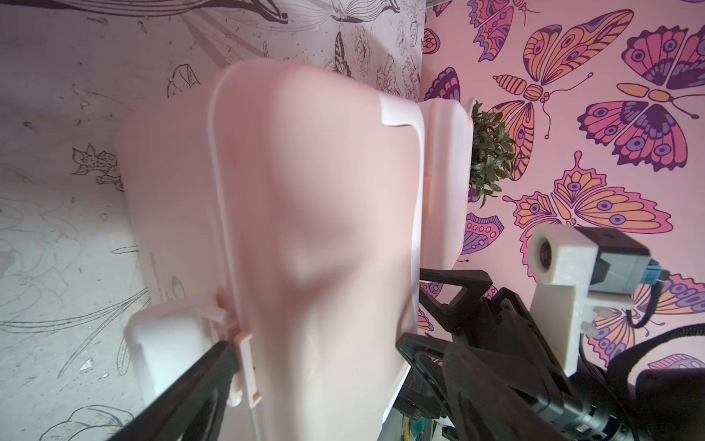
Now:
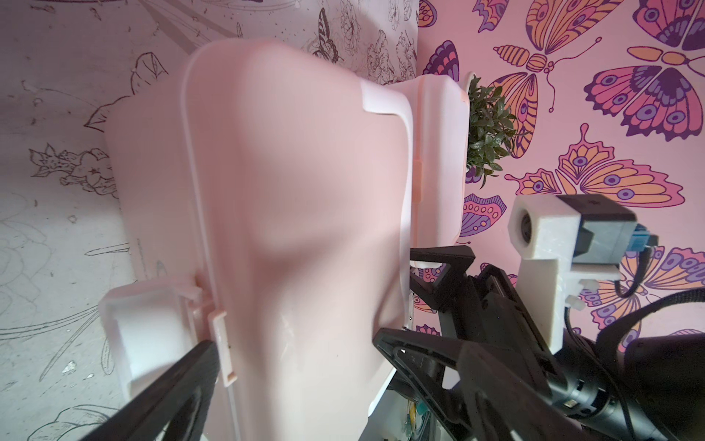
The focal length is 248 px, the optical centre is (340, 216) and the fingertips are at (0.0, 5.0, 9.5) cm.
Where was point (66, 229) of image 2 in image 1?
[97, 226]
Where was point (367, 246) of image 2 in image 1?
[384, 265]
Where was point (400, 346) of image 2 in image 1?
[421, 351]
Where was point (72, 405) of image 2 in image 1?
[85, 405]
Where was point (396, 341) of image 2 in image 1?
[419, 345]
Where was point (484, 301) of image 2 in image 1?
[497, 319]
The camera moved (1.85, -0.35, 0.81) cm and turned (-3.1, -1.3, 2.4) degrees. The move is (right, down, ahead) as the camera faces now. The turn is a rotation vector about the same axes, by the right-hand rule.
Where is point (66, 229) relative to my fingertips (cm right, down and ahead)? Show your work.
Same point in image 1: (97, 226)
Lens distortion: small
With the camera's turn undone = (97, 226) rotated by (3.1, 1.3, -2.4) degrees = (109, 222)
Shift in x = 109 - 66 = 43 px
Pixels from centre = 109 - 340 = -231 px
Depth = (focal length * move right - pixels from centre * move ahead) / shift = (248 * 1.85 - (-231) * 0.81) / 43 = (458.8 - (-187.11)) / 43 = 645.91 / 43 = 15.0 cm
Right of the camera = (x - centre x) * depth / focal length = (66 - 340) * 15.0 / 248 = -16.6 cm
Down from the camera = (y - centre y) * depth / focal length = (229 - 216) * 15.0 / 248 = 0.8 cm
From the fingertips = (right, down, depth) - fingertips = (-16.6, 0.8, 15.0) - (0.0, 5.0, 9.5) = (-16.6, -4.2, 5.5) cm
Would the fingertips close on that exact spot? no
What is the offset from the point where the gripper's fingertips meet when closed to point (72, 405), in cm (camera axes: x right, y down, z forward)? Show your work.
Same point in image 1: (85, 405)
Lens distortion: small
With the camera's turn undone = (85, 405) rotated by (3.1, 1.3, -2.4) degrees = (113, 390)
Shift in x = 113 - 72 = 41 px
Pixels from centre = 113 - 340 = -227 px
Depth = (focal length * move right - pixels from centre * move ahead) / shift = (248 * 1.85 - (-227) * 0.81) / 41 = (458.8 - (-183.87)) / 41 = 642.67 / 41 = 15.7 cm
Right of the camera: about -17.1 cm
Down from the camera: about 11.4 cm
From the fingertips = (right, down, depth) - fingertips = (-17.1, 11.4, 15.7) - (0.0, 5.0, 9.5) = (-17.1, 6.4, 6.2) cm
Would the fingertips close on that exact spot? no
